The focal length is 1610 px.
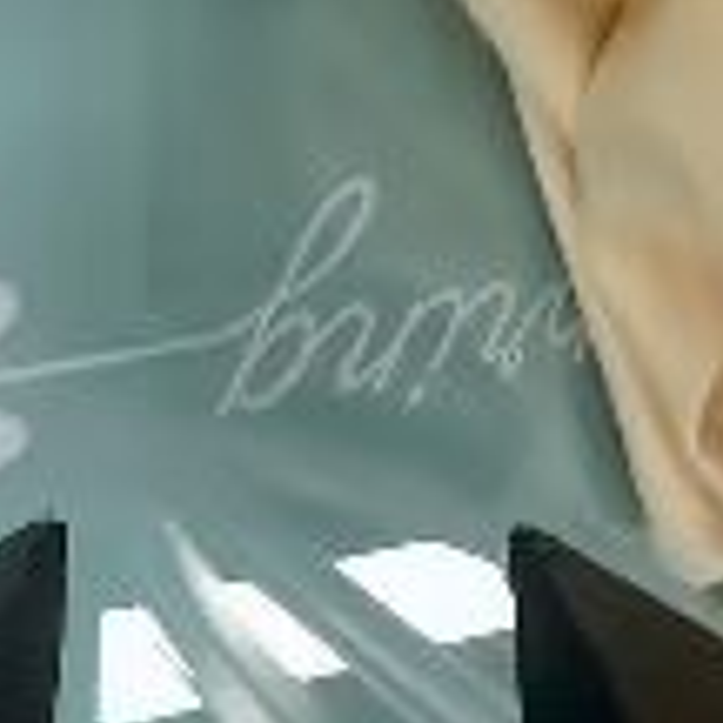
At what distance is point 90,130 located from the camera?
0.239 m

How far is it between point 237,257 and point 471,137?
4.9cm

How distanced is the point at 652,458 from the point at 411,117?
8.6 centimetres

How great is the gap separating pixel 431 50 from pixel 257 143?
3.6 centimetres

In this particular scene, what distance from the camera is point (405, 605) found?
29.7 cm

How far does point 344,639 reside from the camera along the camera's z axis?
11.48 inches

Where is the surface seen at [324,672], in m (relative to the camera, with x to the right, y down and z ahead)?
(-0.007, 0.056, 0.291)

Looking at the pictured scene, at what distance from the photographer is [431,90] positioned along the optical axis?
10.67 inches

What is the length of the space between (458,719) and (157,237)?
12.0cm

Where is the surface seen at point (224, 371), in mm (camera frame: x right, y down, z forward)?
(-22, 2, 262)

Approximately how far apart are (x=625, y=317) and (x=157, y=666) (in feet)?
0.340

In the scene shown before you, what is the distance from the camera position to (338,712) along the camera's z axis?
0.969 ft

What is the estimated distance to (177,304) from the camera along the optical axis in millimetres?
254

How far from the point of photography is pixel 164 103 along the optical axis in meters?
0.245

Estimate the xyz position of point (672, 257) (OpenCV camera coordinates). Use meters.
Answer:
(0.055, -0.018, 0.285)

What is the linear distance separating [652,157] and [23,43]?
107 mm

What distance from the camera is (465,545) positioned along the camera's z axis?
0.301 meters

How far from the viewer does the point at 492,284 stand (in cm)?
28.8
